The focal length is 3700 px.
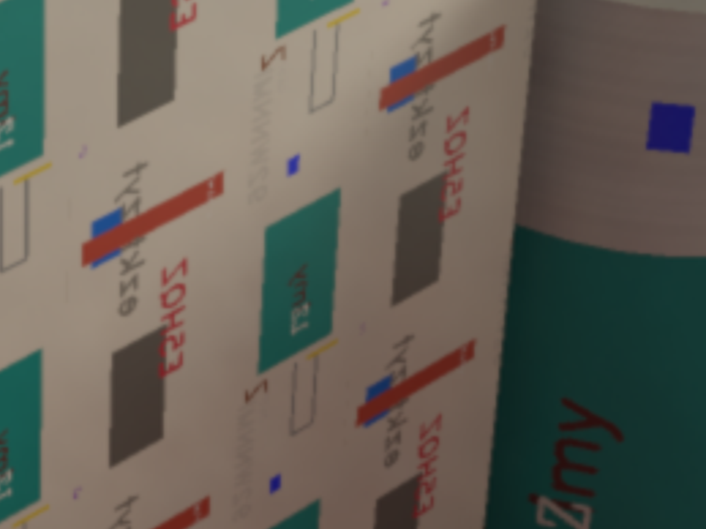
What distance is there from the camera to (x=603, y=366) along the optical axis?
54.7 centimetres

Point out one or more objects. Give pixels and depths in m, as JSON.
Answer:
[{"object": "box", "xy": [145, 115], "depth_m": 0.458}]

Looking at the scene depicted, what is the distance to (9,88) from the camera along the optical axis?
0.436 meters

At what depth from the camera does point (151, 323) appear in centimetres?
47.8

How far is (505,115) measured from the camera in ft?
1.700

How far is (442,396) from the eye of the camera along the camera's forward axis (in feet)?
1.770

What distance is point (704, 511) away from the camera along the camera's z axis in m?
0.564
